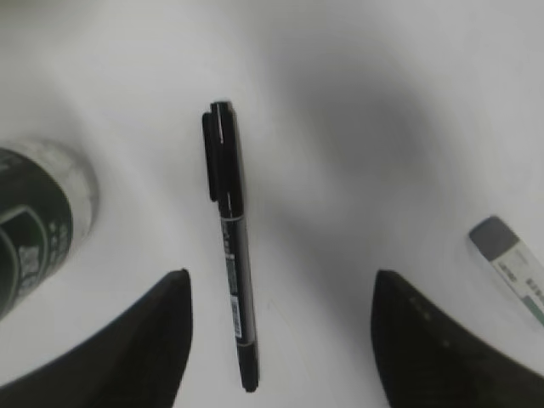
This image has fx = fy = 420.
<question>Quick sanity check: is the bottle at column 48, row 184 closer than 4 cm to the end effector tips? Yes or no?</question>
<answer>No</answer>
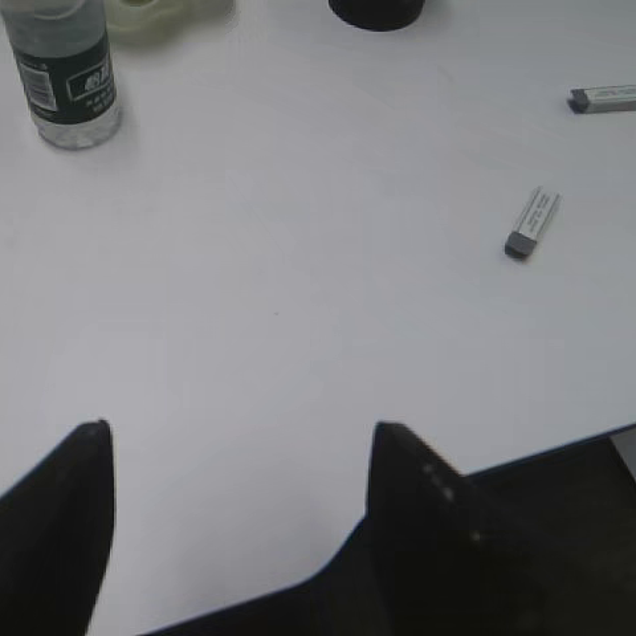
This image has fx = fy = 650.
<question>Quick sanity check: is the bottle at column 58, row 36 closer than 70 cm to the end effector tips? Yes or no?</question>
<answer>Yes</answer>
